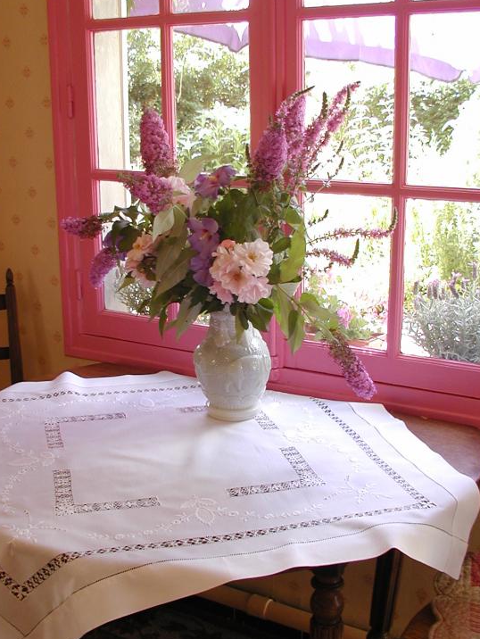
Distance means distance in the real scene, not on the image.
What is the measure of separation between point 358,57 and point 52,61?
3.09 ft

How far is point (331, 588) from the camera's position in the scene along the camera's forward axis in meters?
1.52

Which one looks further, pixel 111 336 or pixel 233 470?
pixel 111 336

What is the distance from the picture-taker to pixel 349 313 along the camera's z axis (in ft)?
7.13

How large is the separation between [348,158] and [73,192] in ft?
2.88

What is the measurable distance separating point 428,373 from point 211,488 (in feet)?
2.25

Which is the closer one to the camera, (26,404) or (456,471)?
(456,471)

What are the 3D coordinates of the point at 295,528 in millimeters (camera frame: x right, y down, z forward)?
(99, 373, 1515)

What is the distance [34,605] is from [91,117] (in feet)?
4.84

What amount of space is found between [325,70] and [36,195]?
1029 millimetres

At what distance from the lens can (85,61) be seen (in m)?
2.40

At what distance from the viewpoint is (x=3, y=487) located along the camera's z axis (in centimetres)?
165

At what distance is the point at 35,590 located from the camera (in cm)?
142

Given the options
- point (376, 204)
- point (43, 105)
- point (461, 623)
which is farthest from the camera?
point (43, 105)

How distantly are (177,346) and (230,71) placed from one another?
0.77 m

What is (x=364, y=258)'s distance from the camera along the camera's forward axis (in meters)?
2.12

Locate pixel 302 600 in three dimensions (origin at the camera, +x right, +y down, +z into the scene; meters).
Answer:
(0.17, 0.79, 2.39)

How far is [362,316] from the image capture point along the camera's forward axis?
7.09 ft

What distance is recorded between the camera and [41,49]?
2.50 m

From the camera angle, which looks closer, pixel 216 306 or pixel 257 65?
pixel 216 306

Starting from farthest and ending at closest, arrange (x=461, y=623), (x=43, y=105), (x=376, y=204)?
(x=43, y=105)
(x=376, y=204)
(x=461, y=623)

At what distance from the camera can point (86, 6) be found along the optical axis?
2.37 metres

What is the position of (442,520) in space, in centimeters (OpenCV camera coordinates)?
(37, 37, 157)
